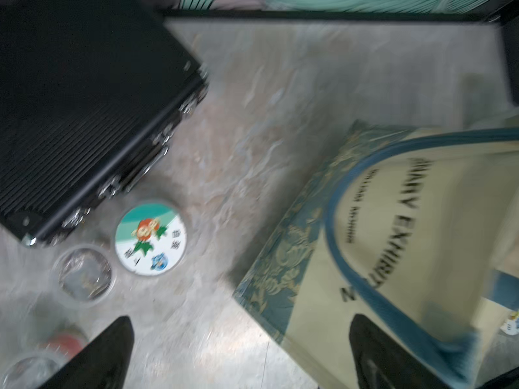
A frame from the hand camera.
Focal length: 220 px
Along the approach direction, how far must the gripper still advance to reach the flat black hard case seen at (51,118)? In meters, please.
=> 0.199 m forward.
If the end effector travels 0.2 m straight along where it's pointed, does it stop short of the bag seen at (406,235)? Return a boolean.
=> false
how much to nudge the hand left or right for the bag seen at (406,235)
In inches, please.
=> Best guess: 5.4 in to the right.
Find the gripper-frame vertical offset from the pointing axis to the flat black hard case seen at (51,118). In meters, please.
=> For the arm to point straight at the flat black hard case seen at (51,118), its up/down shift in gripper coordinates is 0.052 m up.
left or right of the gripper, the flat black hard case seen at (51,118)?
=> It's left for the flat black hard case seen at (51,118).
